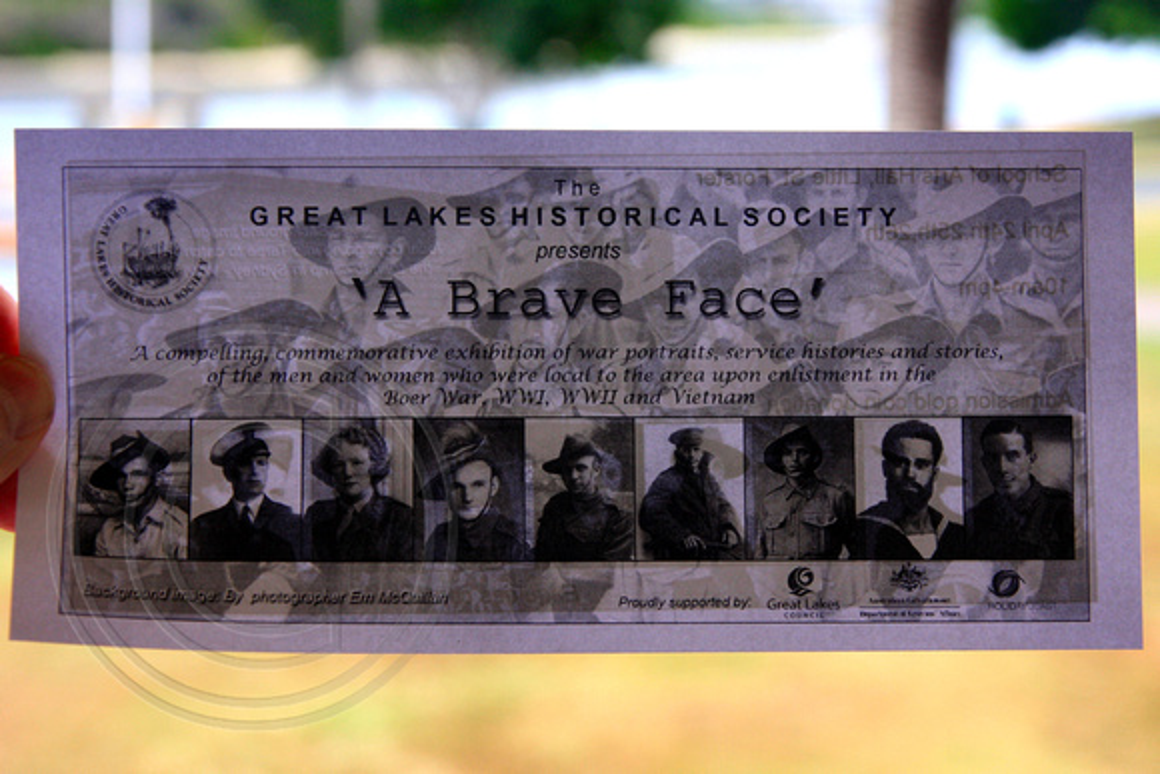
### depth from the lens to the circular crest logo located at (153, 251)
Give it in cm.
22.1 cm

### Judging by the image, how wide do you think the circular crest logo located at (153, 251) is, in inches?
0.9 in

